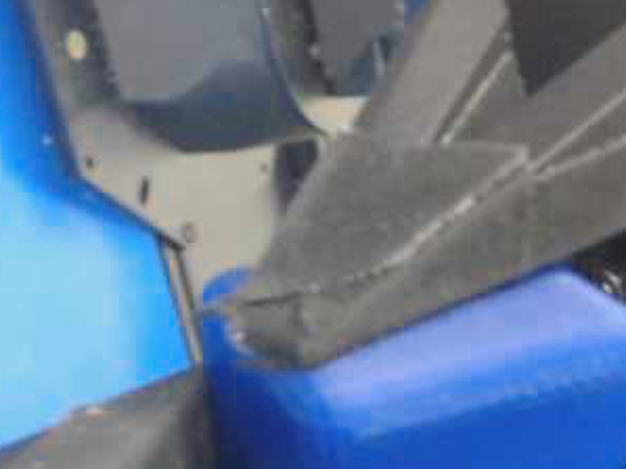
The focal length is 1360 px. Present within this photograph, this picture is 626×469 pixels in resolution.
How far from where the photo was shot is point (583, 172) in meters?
0.16

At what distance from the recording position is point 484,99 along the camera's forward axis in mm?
189

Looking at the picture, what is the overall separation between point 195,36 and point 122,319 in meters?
0.12

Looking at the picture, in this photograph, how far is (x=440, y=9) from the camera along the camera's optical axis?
7.80 inches

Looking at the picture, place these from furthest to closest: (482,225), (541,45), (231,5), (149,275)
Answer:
1. (149,275)
2. (231,5)
3. (541,45)
4. (482,225)

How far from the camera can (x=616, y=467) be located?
123 millimetres

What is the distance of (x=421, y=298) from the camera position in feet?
0.45

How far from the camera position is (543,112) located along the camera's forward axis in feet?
0.54

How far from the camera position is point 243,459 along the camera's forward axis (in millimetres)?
137

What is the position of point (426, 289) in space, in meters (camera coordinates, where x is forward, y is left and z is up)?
(0.139, -0.012, -0.006)

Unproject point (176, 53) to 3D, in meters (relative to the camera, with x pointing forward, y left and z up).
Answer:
(0.534, 0.052, 0.069)

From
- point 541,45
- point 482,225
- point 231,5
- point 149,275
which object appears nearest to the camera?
point 482,225

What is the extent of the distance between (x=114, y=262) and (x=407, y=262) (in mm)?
437

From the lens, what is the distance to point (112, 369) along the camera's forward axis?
56.4cm

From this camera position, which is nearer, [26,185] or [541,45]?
[541,45]

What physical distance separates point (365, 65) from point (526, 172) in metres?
0.39

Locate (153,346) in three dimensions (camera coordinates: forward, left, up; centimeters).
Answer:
(58.7, 6.8, -4.8)

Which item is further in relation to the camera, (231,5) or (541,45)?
(231,5)

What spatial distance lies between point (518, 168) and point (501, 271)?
0.041 feet

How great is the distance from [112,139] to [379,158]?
1.290ft

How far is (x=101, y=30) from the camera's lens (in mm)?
538

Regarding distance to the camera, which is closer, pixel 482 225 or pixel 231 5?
pixel 482 225
